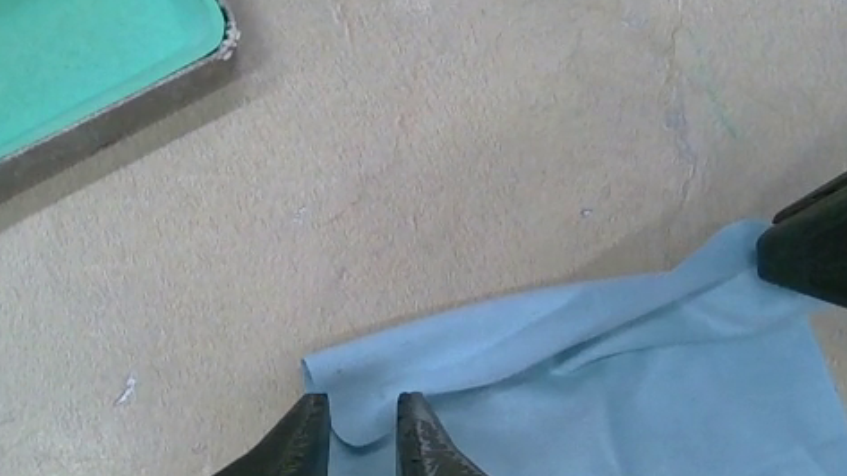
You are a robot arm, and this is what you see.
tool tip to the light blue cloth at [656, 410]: 7.8 cm.
